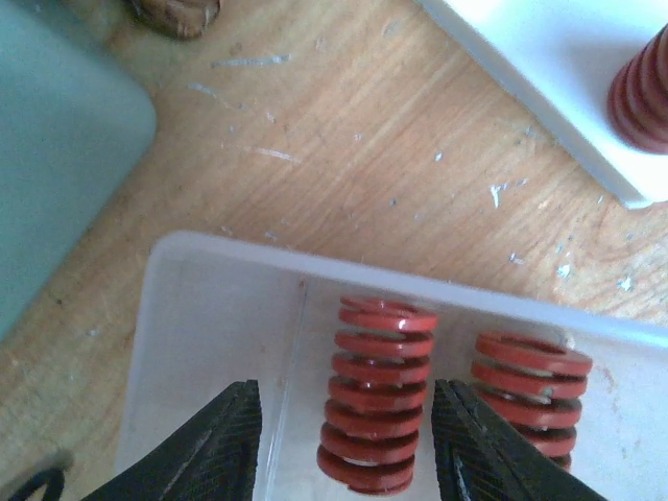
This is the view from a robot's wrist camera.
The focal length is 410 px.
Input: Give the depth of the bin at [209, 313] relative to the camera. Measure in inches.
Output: 6.3 inches
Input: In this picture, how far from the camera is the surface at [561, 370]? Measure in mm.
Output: 101 millimeters
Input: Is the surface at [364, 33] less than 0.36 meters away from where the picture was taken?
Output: Yep
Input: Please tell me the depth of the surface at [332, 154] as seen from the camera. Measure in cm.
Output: 14.8 centimeters
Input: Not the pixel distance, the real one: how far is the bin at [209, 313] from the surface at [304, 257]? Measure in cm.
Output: 4.6 centimeters
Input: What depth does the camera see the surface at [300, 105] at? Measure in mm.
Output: 152 millimeters
